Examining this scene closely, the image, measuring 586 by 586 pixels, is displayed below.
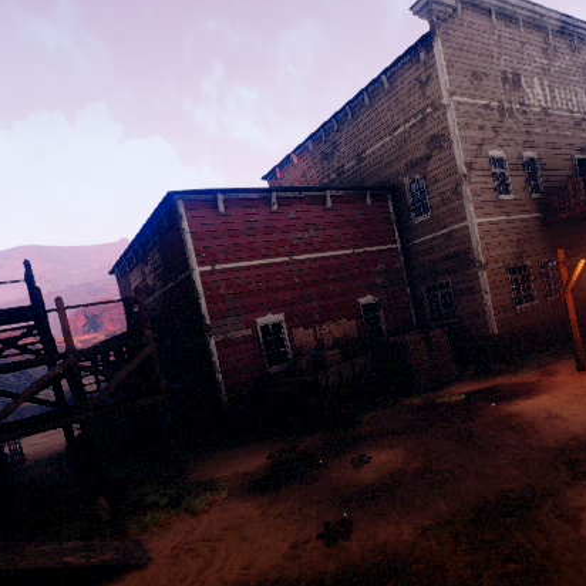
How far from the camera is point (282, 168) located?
24.3m

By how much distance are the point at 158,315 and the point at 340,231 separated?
718 cm

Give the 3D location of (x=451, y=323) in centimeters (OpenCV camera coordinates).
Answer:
(576, 115, 1611)

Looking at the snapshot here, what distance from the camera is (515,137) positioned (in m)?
16.9

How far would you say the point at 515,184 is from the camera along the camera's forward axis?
16530 millimetres

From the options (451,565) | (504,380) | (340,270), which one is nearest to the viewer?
(451,565)

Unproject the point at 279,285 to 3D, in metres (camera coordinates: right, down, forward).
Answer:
(-0.38, -0.17, 14.34)

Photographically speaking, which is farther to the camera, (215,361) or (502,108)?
(502,108)

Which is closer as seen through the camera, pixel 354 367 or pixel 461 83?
pixel 354 367

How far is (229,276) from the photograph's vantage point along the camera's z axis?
44.5 feet

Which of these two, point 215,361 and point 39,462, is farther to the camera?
point 39,462

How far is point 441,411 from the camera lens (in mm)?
10978

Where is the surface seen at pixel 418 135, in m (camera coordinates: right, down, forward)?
(4.45, -5.39, 16.48)

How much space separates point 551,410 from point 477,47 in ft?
43.3

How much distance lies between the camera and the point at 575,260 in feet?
36.4

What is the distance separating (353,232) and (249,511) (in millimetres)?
10939

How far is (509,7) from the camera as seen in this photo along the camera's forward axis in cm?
1759

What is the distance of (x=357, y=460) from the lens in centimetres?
869

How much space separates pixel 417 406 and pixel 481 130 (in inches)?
390

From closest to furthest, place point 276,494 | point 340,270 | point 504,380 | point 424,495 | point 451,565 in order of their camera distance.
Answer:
point 451,565, point 424,495, point 276,494, point 504,380, point 340,270

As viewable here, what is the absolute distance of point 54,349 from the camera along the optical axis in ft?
36.2

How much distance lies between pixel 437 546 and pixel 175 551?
3.81 meters

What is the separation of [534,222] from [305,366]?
10.7 metres
